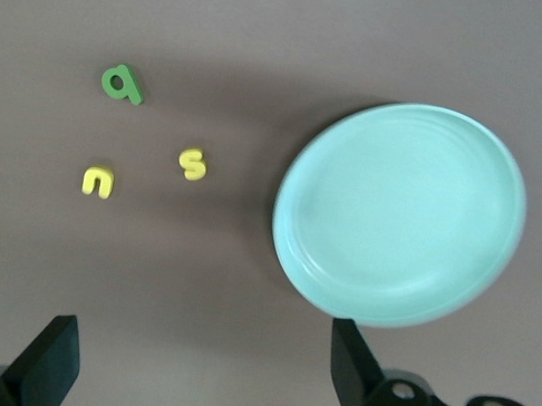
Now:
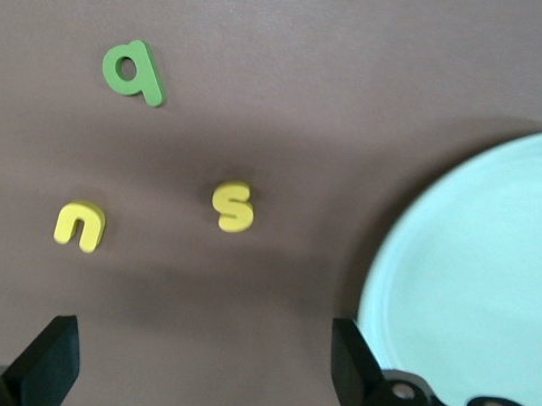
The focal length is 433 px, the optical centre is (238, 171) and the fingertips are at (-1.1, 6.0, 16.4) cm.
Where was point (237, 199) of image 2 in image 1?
[194, 159]
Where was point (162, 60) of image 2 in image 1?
[141, 76]
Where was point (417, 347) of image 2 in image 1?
[319, 244]
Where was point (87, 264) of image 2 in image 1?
[104, 208]
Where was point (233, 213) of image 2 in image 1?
[193, 168]
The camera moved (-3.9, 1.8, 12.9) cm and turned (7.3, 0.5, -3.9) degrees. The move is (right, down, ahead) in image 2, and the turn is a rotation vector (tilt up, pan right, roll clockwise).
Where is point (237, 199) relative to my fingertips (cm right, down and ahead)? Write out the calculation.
Match in image 1: (194, 159)
Lens distortion: small
Without the rotation = (194, 159) rotated by (-7.3, -0.5, 3.9) degrees = (189, 211)
Disparity in x = 189 - 237 = -48 px
Pixels from centre = 189 - 238 = -49 px
Depth = (focal length * move right - pixels from centre * move ahead) / disparity = (433 * (-3.9) - (-49) * 12.9) / (-48) = (-1688.7 - (-632.1)) / (-48) = -1056.6 / (-48) = 22.0 cm
Right of the camera = (x - centre x) * depth / focal length = (237 - 238) * 22.0 / 433 = -0.1 cm
Down from the camera = (y - centre y) * depth / focal length = (199 - 171) * 22.0 / 433 = 1.4 cm
Offset = (right, down, depth) - fingertips = (-0.1, 1.4, 22.0) - (-1.1, 6.0, 16.4) = (1.0, -4.6, 5.6) cm
Between the fingers? no
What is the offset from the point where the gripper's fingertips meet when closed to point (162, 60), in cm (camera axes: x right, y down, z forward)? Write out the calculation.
Match in image 1: (141, 76)
Lens distortion: small
Without the rotation = (141, 76) rotated by (-7.3, -0.5, 3.9) degrees = (144, 126)
Disparity in y = 126 - 60 = 66 px
Pixels from centre = 126 - 171 = -45 px
Depth = (focal length * move down - pixels from centre * move ahead) / disparity = (433 * 1.8 - (-45) * 12.9) / 66 = (779.4 - (-580.5)) / 66 = 1359.9 / 66 = 20.6 cm
Right of the camera = (x - centre x) * depth / focal length = (162 - 238) * 20.6 / 433 = -3.6 cm
Down from the camera = (y - centre y) * depth / focal length = (60 - 171) * 20.6 / 433 = -5.3 cm
Offset = (right, down, depth) - fingertips = (-3.6, -5.3, 20.6) - (-1.1, 6.0, 16.4) = (-2.5, -11.3, 4.2) cm
Between the fingers? no
